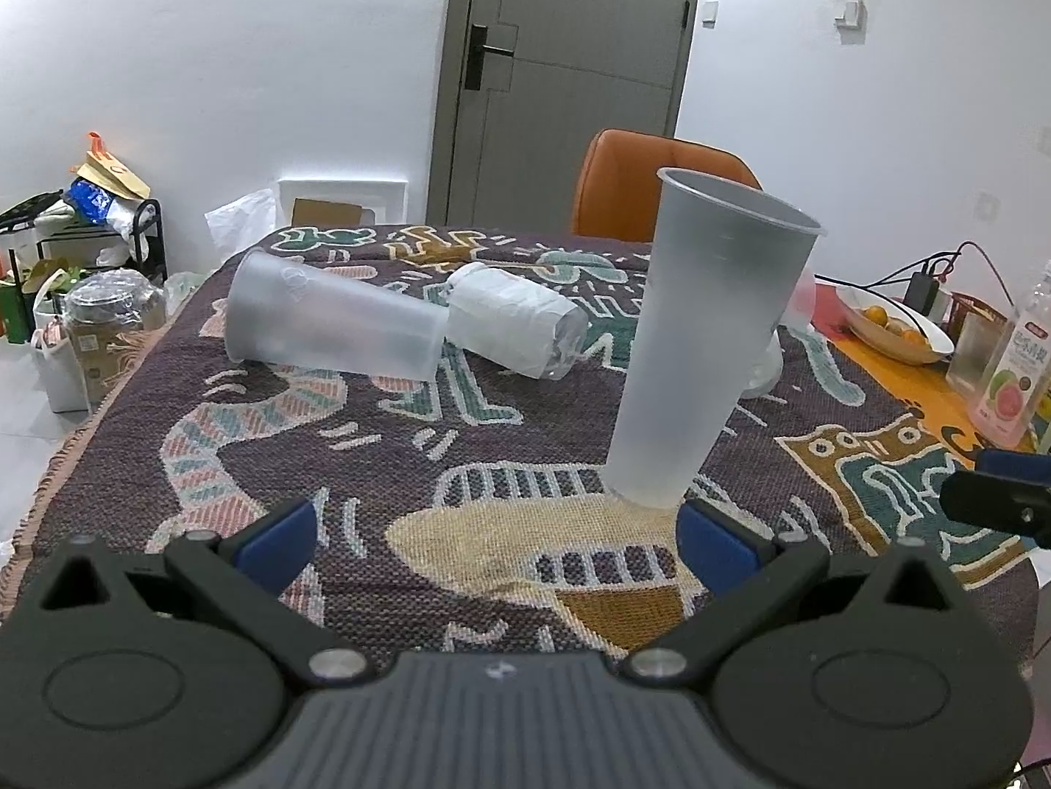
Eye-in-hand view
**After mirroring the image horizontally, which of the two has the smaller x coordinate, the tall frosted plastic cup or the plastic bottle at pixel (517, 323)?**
The tall frosted plastic cup

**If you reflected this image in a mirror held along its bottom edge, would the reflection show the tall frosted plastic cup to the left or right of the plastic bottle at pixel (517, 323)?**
Right

